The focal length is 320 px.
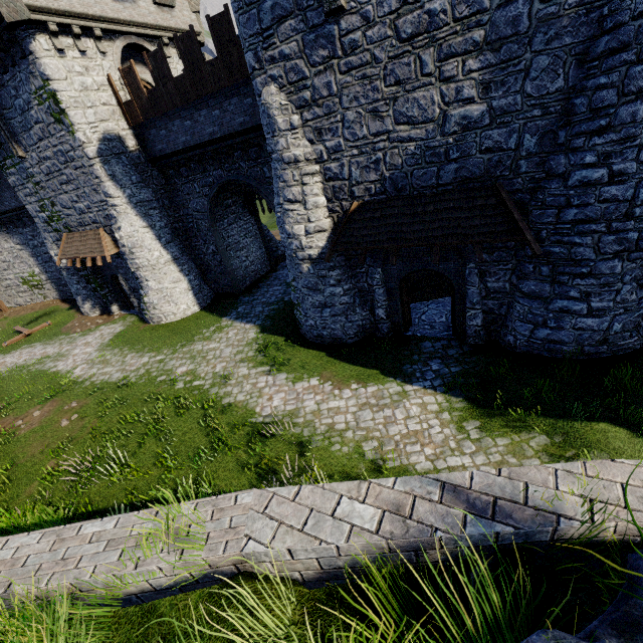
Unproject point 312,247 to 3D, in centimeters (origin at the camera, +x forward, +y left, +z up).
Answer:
(1189, 32, 273)

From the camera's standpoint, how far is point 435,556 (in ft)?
7.88

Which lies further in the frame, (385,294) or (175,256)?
(175,256)

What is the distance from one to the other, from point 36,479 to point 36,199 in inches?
688

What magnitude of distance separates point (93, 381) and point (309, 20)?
16.6 metres

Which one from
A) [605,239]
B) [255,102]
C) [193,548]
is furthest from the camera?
[255,102]

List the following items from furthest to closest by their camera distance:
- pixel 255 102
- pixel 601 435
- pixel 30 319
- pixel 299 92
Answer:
1. pixel 30 319
2. pixel 255 102
3. pixel 299 92
4. pixel 601 435

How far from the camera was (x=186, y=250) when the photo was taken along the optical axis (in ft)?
65.9

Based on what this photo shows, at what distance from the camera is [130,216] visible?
16.9m

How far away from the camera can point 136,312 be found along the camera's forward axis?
22.0 meters

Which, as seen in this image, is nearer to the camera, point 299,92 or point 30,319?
point 299,92

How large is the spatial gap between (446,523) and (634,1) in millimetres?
9840

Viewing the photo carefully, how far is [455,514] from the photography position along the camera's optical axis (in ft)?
7.70

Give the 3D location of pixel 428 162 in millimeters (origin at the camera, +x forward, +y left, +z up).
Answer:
(9227, -3071, 4570)

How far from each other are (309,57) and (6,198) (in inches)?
1027

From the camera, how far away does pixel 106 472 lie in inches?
398

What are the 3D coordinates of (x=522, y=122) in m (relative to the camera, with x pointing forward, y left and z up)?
(7.87, -4.93, 4.88)

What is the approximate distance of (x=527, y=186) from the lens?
335 inches

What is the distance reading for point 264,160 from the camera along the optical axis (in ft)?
49.4

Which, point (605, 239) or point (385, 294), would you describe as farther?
point (385, 294)

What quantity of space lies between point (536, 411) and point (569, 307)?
3.08 meters

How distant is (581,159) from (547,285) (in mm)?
3250

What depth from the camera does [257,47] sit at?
31.5ft
